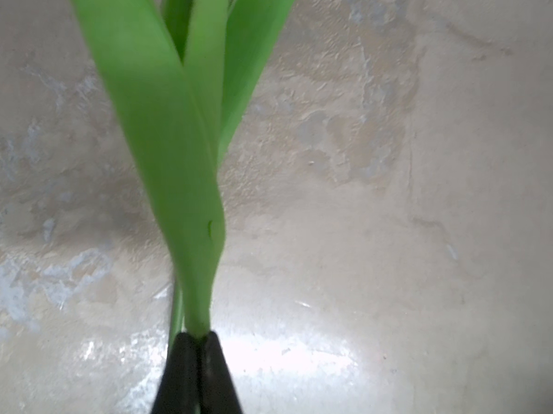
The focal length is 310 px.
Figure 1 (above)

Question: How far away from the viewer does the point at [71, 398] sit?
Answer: Approx. 12.7 centimetres

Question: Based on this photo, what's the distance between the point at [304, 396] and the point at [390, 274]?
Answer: Approx. 6.7 centimetres

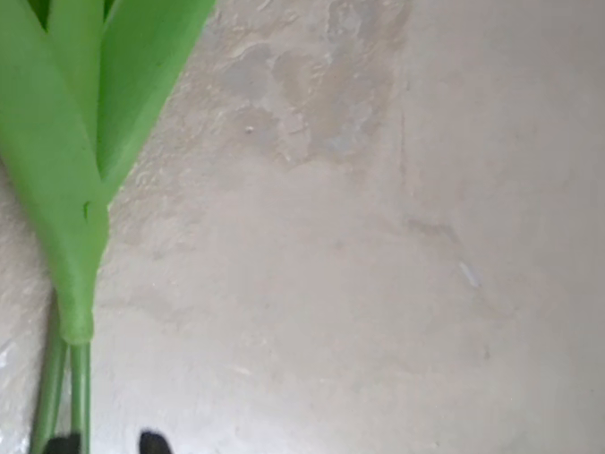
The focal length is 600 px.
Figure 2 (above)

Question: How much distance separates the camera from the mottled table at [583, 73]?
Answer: Approx. 21.7 centimetres

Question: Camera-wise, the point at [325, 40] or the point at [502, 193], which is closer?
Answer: The point at [325, 40]

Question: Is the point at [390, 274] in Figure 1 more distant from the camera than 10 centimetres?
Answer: Yes

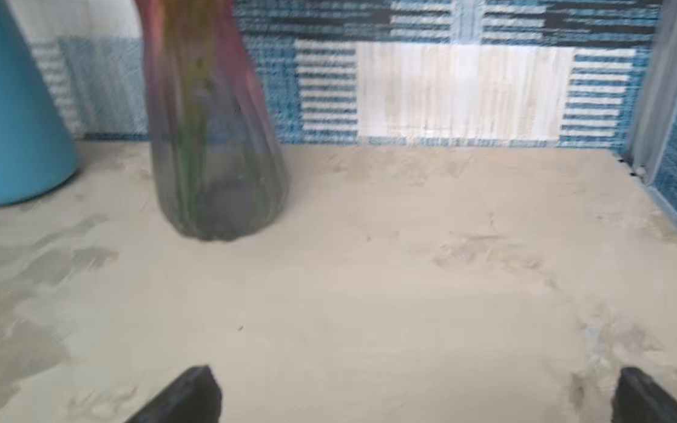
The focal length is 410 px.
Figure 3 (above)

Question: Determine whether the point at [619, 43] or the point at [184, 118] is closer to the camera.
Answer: The point at [184, 118]

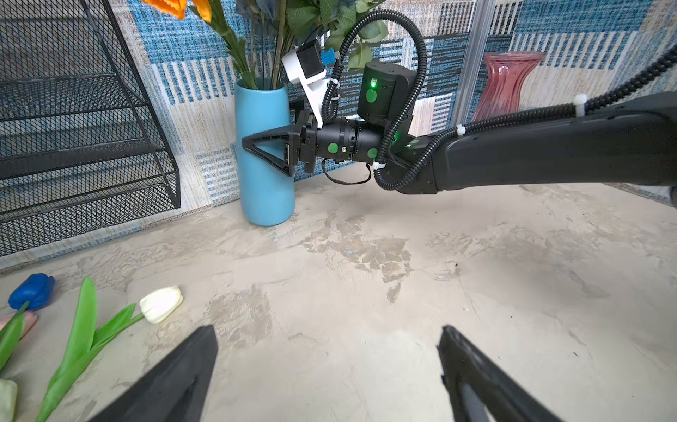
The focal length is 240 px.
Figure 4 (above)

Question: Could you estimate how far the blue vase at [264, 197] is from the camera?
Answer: Approx. 38.6 centimetres

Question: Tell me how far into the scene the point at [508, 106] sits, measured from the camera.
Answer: Approx. 48.3 centimetres

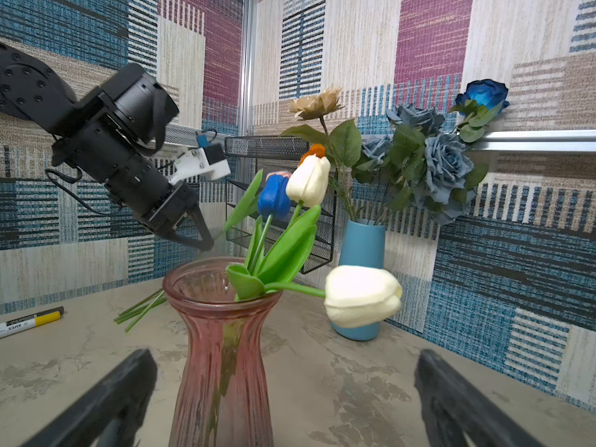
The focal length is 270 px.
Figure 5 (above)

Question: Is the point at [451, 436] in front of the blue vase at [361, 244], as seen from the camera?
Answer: Yes

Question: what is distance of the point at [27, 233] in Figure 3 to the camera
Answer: Approx. 40.0 centimetres

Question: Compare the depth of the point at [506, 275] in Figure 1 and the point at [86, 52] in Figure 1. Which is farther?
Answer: The point at [506, 275] in Figure 1

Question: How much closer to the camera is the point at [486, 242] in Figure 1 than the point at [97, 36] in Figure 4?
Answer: 14.0 centimetres

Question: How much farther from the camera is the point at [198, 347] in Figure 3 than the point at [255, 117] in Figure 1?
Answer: 15.6 centimetres

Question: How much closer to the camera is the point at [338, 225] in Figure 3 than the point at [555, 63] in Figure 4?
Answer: 17.1 centimetres

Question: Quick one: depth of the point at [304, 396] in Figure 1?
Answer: Approx. 16.4 centimetres

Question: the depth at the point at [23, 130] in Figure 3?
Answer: Approx. 40.7 centimetres

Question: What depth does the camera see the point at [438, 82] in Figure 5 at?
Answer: Approx. 55.3 centimetres

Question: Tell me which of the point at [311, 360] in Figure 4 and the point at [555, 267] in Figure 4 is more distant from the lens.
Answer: The point at [555, 267] in Figure 4

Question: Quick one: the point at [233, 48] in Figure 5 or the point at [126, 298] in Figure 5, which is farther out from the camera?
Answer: The point at [233, 48] in Figure 5

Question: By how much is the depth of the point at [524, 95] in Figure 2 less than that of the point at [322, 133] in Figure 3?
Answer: 32.1 centimetres

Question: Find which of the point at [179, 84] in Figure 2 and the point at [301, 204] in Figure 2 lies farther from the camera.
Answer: The point at [301, 204] in Figure 2

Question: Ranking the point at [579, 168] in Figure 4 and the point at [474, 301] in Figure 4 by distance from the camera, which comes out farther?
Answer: The point at [474, 301] in Figure 4

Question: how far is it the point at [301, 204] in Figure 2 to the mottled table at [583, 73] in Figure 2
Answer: Approx. 10.2 centimetres

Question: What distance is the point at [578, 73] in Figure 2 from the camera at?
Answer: Approx. 21.6 centimetres

